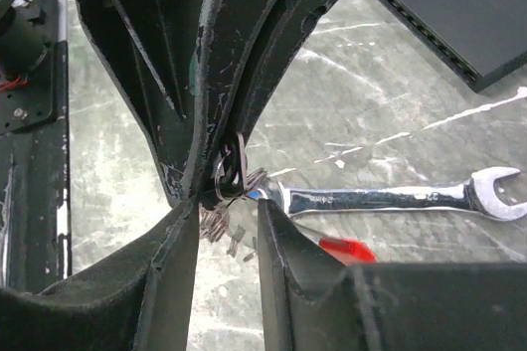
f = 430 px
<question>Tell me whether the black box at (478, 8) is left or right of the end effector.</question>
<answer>right</answer>
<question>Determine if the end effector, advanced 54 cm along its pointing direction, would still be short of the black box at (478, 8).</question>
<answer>no</answer>
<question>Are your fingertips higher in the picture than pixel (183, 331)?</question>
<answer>yes</answer>
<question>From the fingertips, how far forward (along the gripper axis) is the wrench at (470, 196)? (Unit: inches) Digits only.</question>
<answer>4.0</answer>
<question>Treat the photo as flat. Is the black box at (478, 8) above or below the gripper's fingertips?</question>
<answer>above</answer>
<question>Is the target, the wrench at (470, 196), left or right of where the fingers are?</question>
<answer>right</answer>
